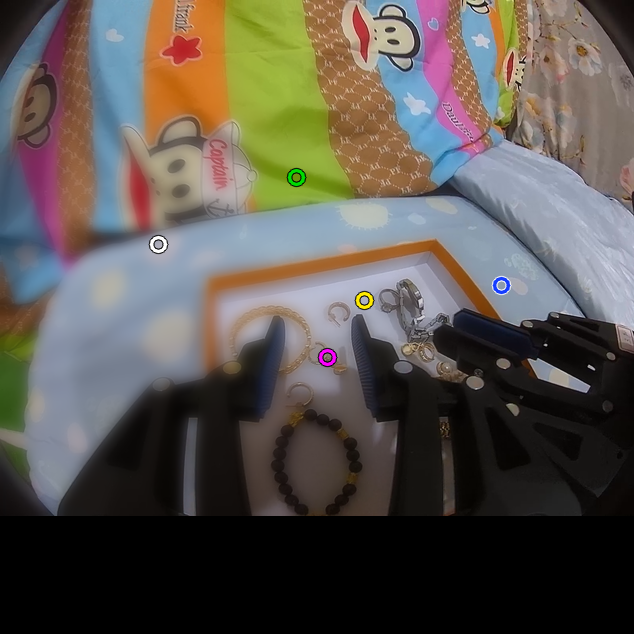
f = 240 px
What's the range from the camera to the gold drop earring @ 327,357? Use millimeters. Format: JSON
{"estimate_mm": 159}
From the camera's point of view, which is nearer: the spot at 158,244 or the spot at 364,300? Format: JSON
{"estimate": "spot at 364,300"}
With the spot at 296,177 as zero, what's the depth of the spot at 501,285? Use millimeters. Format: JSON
{"estimate_mm": -130}
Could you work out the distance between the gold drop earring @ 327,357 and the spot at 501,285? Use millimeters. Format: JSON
{"estimate_mm": 206}
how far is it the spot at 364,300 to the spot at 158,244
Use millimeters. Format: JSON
{"estimate_mm": 233}
